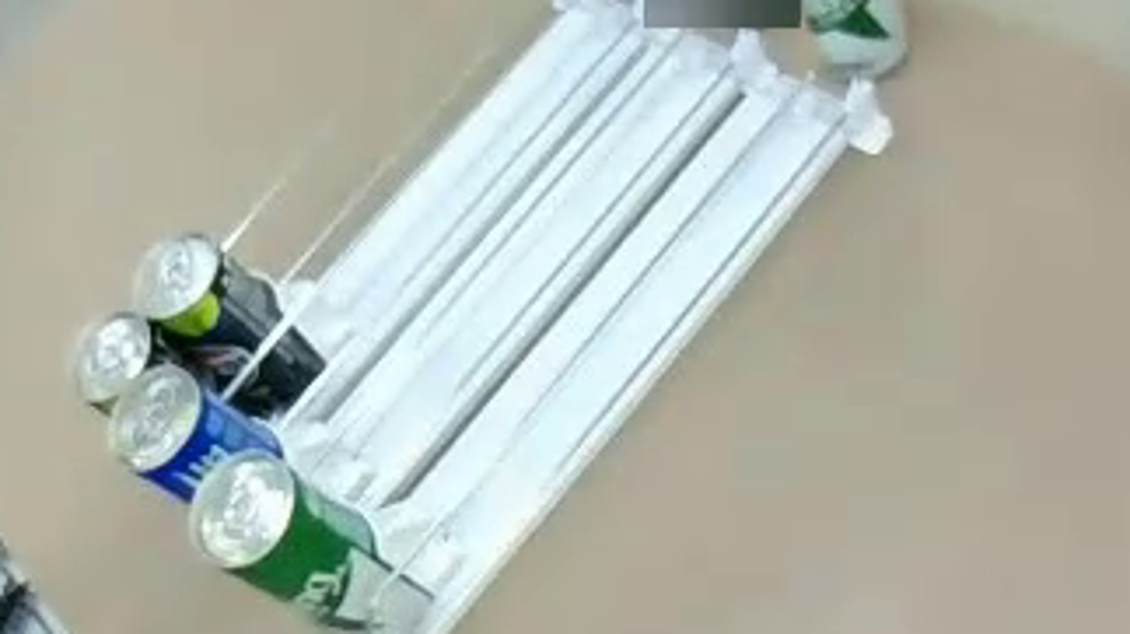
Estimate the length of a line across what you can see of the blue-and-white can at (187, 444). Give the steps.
True size ≈ 4.7 cm
Opposite edges: (159, 485), (219, 399)
Apparent size = √((219 − 159)² + (485 − 399)²) = 105 px
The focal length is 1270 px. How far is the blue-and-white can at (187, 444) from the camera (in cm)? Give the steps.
Depth = focal length × true size / apparent size = 1270 × 4.7 / 105 = 56.8 cm
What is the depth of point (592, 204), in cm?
68.8
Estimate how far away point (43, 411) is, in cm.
80.5
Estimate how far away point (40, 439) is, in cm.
79.3
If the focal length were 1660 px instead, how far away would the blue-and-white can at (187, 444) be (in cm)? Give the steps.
Depth = focal length × true size / apparent size = 1660 × 4.7 / 105 = 74.3 cm
